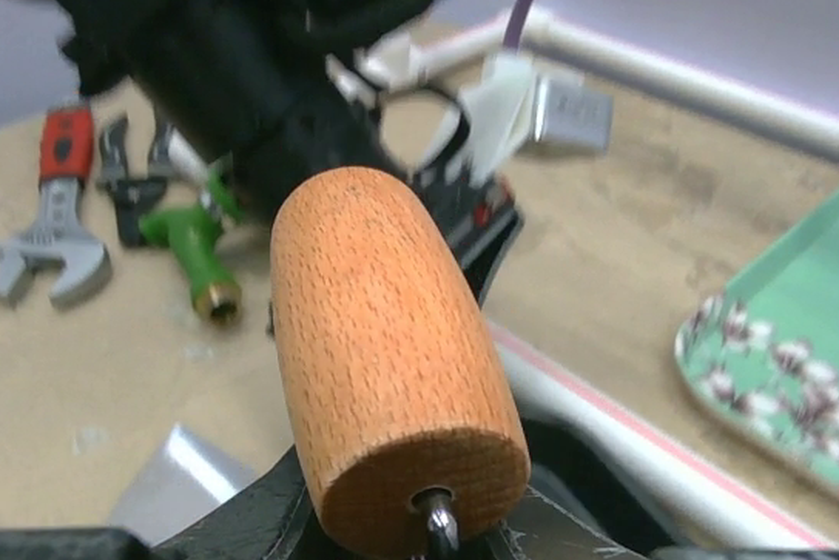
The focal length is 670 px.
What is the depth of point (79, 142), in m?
0.487
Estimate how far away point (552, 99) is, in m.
0.257
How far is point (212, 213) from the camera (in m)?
0.386
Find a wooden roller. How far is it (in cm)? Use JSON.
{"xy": [404, 420], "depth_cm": 7.8}
